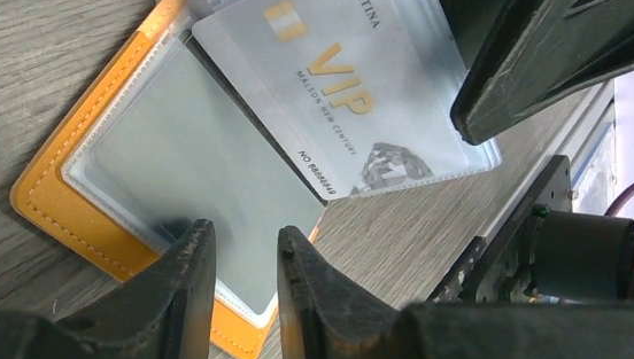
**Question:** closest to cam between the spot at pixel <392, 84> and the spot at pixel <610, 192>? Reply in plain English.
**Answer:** Going with the spot at pixel <392, 84>.

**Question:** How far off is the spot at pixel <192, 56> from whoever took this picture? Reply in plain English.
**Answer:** 14.4 cm from the camera.

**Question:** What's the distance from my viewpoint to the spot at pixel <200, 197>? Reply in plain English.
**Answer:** The spot at pixel <200, 197> sits about 14.9 cm away.

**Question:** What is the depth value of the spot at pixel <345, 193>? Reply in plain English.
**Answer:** Depth: 17.9 cm.

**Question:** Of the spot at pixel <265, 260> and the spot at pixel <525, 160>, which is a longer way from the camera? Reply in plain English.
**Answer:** The spot at pixel <525, 160> is the farther one.

